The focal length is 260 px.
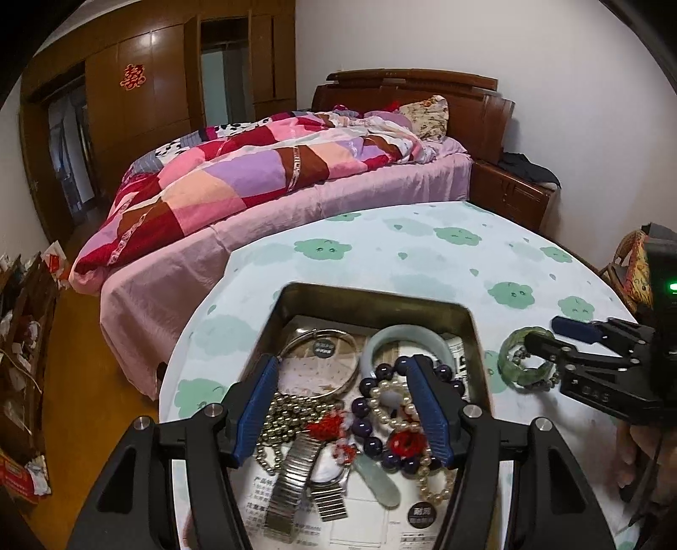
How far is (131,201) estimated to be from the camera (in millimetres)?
733

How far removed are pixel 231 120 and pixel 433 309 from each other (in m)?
3.98

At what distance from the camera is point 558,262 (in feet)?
0.96

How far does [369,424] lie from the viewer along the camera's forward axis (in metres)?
0.15

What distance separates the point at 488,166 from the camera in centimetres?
125.6

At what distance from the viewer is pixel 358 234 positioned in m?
0.33

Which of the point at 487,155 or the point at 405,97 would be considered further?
the point at 405,97

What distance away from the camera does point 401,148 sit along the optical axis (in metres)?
1.10

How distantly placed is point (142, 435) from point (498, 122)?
186.3 centimetres

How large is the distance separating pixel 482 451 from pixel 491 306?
0.731ft

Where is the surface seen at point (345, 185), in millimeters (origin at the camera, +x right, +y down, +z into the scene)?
(13, -388, 894)

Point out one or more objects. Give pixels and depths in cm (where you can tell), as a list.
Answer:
- metal watch [296,477]: 11.3 cm
- silver bangle [339,364]
- pearl string [393,405]
- pale jade bangle [406,335]
- bed [253,178]: 71.8 cm
- wooden nightstand [516,191]: 116.0 cm

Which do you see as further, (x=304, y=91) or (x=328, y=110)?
(x=304, y=91)

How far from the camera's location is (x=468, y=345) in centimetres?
17.5

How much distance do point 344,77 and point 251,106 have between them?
3.894 ft

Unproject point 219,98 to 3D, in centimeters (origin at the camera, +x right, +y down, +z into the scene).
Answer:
(-172.2, -272.9, 261.5)

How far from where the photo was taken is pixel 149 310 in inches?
22.77

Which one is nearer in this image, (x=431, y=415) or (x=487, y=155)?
(x=431, y=415)
